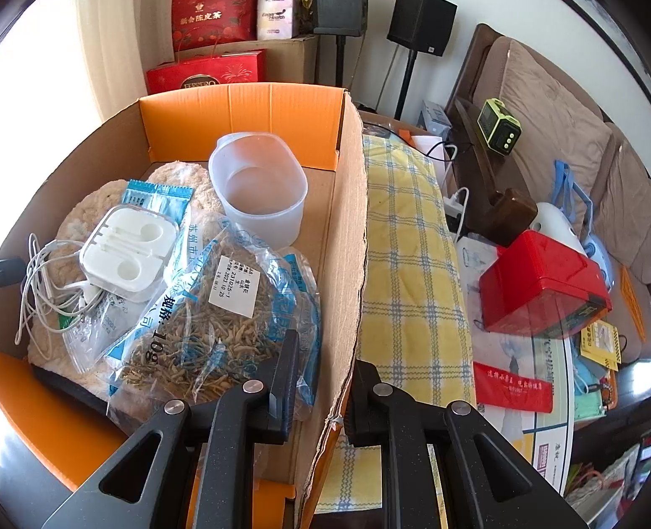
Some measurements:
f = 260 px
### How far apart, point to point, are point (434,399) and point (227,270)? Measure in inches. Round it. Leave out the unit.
6

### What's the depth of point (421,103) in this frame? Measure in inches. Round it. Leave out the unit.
34

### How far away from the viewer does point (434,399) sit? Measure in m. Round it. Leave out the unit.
0.15

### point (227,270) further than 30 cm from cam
no

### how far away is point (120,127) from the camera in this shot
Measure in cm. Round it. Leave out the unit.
18

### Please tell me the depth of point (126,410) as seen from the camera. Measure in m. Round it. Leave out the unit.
0.07

